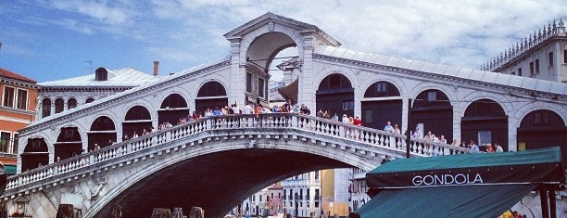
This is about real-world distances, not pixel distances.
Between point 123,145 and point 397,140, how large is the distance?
12929mm

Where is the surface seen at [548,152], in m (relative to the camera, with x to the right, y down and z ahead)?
(4.47, 0.74, 11.05)

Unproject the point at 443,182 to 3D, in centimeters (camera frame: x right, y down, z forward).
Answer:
(296, 135, 1211)

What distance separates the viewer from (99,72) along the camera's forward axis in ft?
166

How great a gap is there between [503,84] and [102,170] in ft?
60.8

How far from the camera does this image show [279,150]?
2948 cm

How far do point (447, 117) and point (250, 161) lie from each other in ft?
33.8

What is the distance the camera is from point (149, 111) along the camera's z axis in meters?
34.9

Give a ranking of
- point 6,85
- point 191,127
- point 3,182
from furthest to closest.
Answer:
point 6,85 > point 191,127 > point 3,182

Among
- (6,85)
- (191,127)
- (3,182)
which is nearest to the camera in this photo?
(3,182)

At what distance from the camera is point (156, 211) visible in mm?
13289

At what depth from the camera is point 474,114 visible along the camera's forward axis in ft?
94.4

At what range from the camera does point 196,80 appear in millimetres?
34094

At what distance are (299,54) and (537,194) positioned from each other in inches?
569

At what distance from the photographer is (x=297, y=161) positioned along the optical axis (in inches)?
1325

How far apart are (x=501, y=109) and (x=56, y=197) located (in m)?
21.0

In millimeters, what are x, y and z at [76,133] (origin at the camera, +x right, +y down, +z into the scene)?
(-11434, 1330, 36156)

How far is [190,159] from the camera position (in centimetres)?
2992

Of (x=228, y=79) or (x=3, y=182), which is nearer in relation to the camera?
(x=3, y=182)

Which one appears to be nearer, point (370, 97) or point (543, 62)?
point (370, 97)

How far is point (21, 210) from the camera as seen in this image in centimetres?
3138

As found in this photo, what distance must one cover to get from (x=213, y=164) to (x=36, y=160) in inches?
432

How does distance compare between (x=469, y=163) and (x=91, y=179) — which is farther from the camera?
(x=91, y=179)
